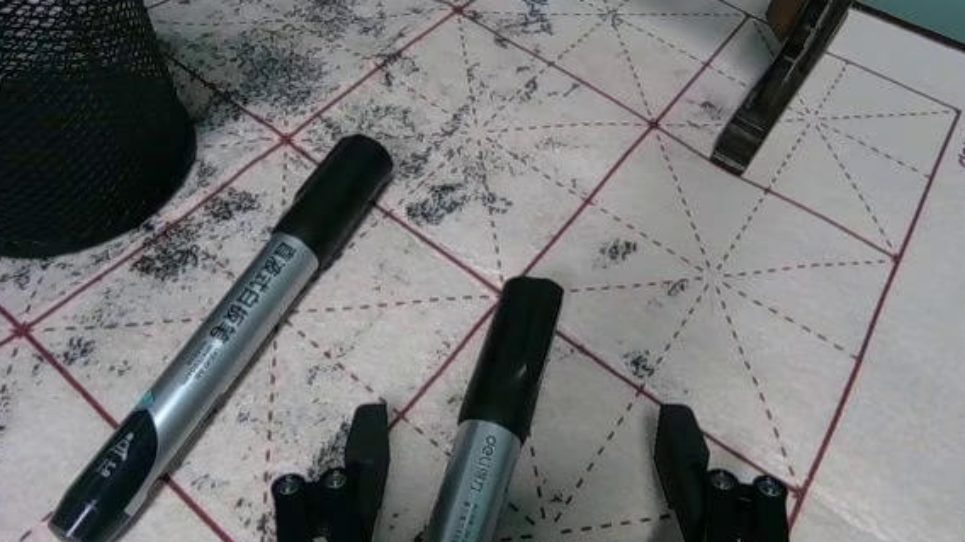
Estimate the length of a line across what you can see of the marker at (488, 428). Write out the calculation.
Physical size ~ 1.7 cm
Edges: (458, 420), (524, 439)
Apparent size = sqrt((524 - 458)**2 + (439 - 420)**2) = 69 px
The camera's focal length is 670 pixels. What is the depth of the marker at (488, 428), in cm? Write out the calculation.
Distance from the camera = focal length * physical size / apparent size = 670 * 1.7 / 69 = 16.5 cm
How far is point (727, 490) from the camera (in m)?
0.136
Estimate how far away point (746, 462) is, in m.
0.183
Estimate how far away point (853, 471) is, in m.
0.184
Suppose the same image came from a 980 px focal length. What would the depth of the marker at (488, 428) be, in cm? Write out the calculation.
Distance from the camera = focal length * physical size / apparent size = 980 * 1.7 / 69 = 24.1 cm
